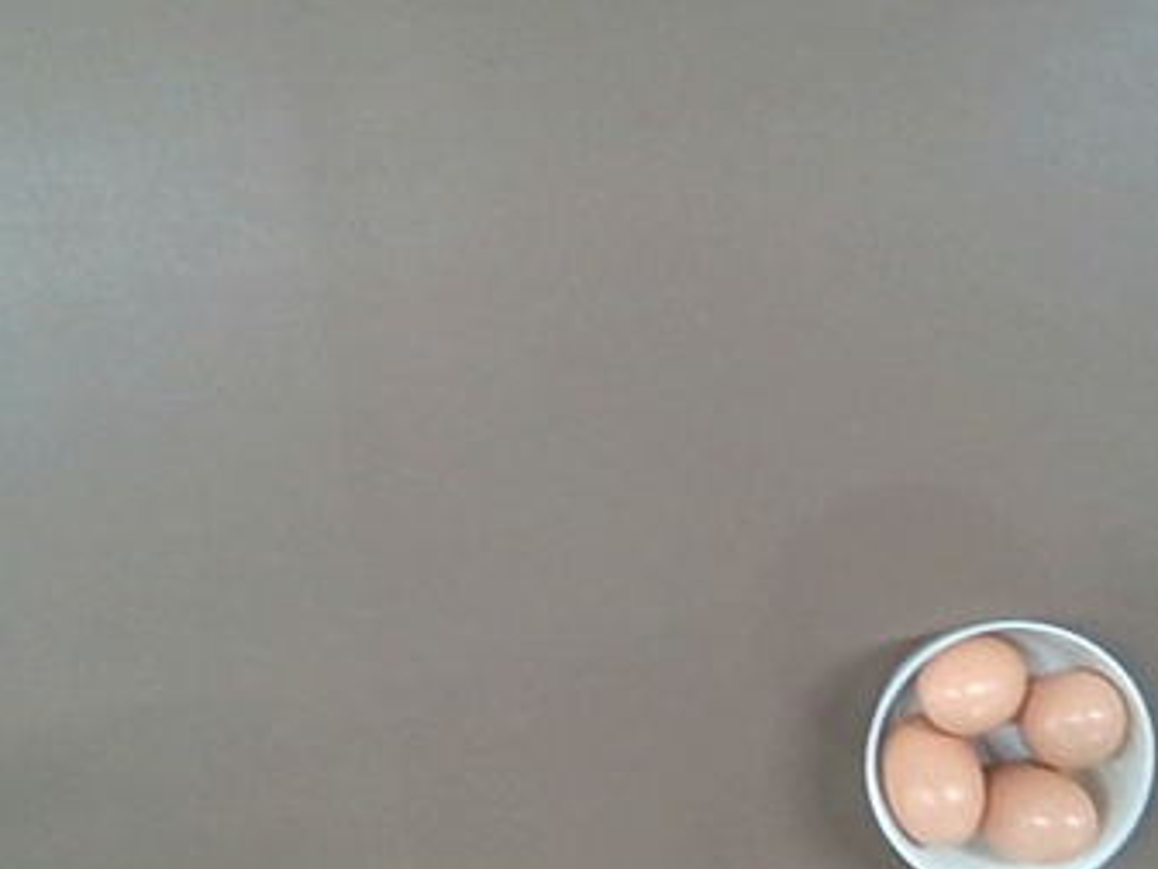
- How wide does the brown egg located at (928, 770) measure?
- 4.0 cm
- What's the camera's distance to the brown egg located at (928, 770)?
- 54.9 cm
